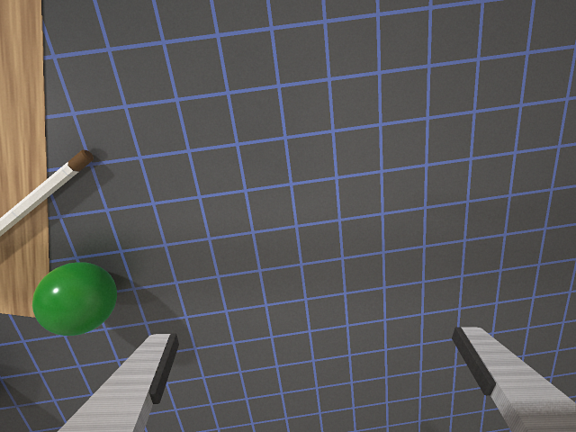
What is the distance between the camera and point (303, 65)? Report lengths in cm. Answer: Point (303, 65) sits about 18.5 cm away.
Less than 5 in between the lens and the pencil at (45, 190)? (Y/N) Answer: N
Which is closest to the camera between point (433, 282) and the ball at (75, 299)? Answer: That would be the ball at (75, 299).
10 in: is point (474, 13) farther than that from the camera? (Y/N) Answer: N
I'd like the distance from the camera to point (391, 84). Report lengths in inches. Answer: Estimated at 7.6 in.
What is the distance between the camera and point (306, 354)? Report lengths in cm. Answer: Roughly 25.8 cm.
